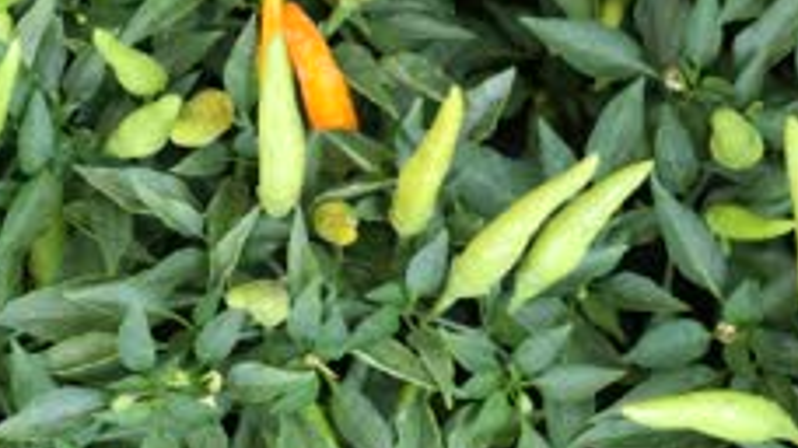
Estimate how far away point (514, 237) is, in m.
0.94
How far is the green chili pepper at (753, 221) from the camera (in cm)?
99.7
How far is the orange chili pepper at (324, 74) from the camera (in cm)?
99.9
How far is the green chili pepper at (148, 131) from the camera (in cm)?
99.0
